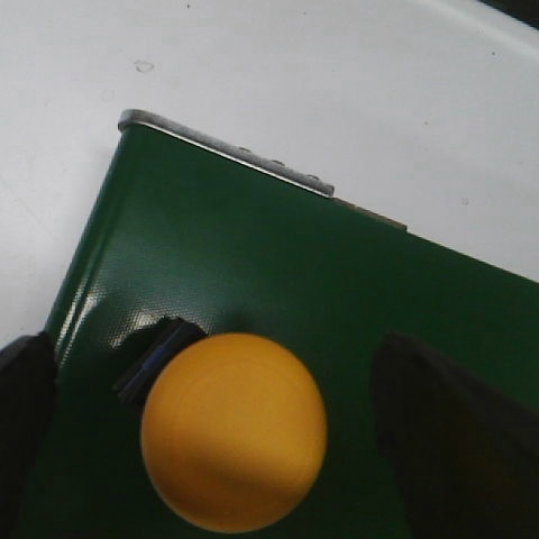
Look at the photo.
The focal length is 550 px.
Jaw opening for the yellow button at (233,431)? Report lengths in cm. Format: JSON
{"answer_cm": 4.2}
